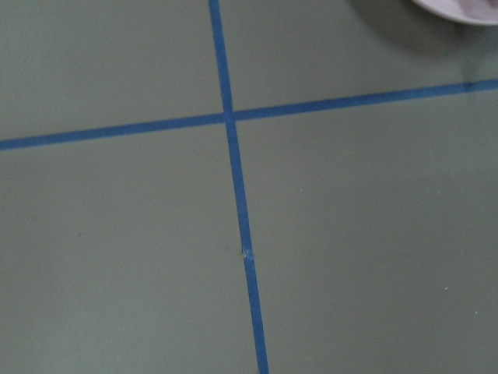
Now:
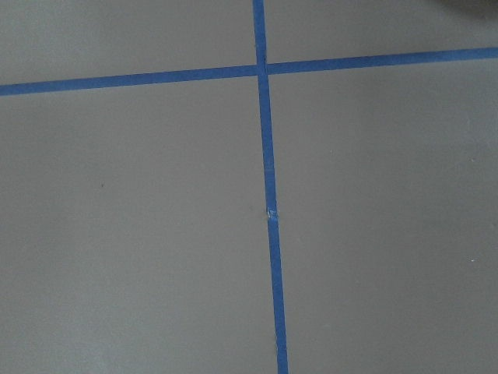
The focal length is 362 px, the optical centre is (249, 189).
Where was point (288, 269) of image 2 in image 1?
[265, 308]
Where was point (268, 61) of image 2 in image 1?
[234, 109]
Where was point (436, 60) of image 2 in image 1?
[396, 99]
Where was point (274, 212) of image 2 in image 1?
[249, 251]
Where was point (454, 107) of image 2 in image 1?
[416, 143]
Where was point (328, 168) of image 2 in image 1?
[299, 208]
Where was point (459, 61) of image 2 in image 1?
[418, 99]
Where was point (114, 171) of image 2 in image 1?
[91, 221]
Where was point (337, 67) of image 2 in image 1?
[301, 110]
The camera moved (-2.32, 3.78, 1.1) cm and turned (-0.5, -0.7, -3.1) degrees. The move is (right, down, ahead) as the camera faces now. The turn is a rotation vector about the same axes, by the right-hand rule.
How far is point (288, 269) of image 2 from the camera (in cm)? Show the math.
Same point in image 1: (265, 308)
Lens distortion: small
Corrected for the turn = (265, 308) rotated by (0.5, 0.7, 3.1) degrees = (263, 305)
Disparity in y = 305 − 269 = 36 px
Pixels from centre = 305 − 189 = 116 px
Depth = (focal length × move down − pixels from centre × move ahead) ÷ disparity = (362 × 3.78 − 116 × 1.1) ÷ 36 = (1368.36 − 127.6) ÷ 36 = 1240.76 ÷ 36 = 34.5 cm
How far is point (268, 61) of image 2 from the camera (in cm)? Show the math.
Same point in image 1: (234, 109)
Lens distortion: small
Corrected for the turn = (234, 109) rotated by (0.5, 0.7, 3.1) degrees = (243, 105)
Disparity in y = 105 − 61 = 44 px
Pixels from centre = 105 − 189 = -84 px
Depth = (focal length × move down − pixels from centre × move ahead) ÷ disparity = (362 × 3.78 − (-84) × 1.1) ÷ 44 = (1368.36 − (-92.4)) ÷ 44 = 1460.76 ÷ 44 = 33.2 cm
